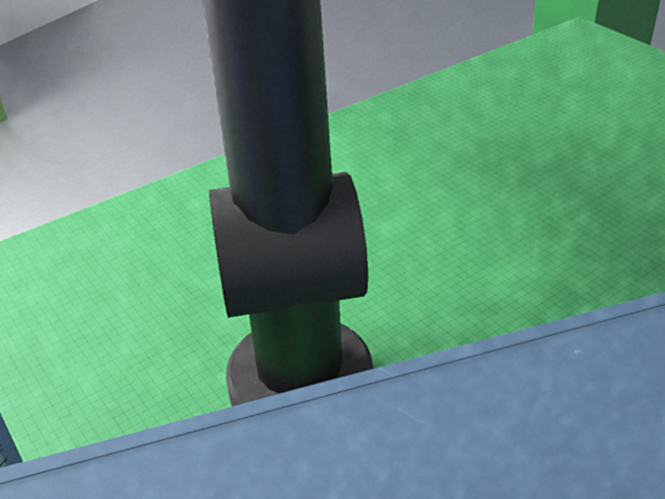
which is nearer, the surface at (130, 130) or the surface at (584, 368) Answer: the surface at (584, 368)
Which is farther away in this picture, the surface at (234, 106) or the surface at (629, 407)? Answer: the surface at (234, 106)
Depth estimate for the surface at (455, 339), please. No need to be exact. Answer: about 74 centimeters
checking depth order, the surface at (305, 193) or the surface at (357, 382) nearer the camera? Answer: the surface at (357, 382)
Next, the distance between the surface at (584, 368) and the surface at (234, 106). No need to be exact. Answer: about 31 centimeters
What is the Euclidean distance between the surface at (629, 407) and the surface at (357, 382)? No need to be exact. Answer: about 9 centimeters
